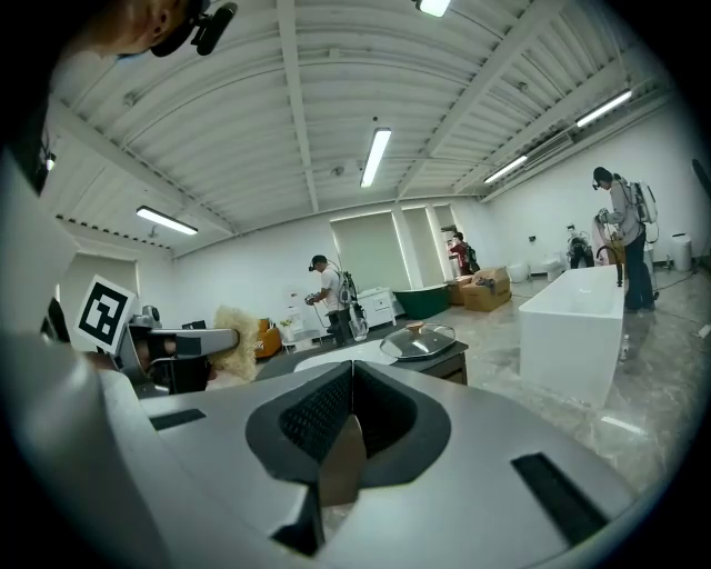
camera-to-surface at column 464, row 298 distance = 2.9m.
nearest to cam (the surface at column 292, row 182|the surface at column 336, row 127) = The surface at column 336, row 127.
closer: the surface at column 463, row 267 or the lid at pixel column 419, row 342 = The lid at pixel column 419, row 342.
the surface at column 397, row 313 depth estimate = 3.6m.
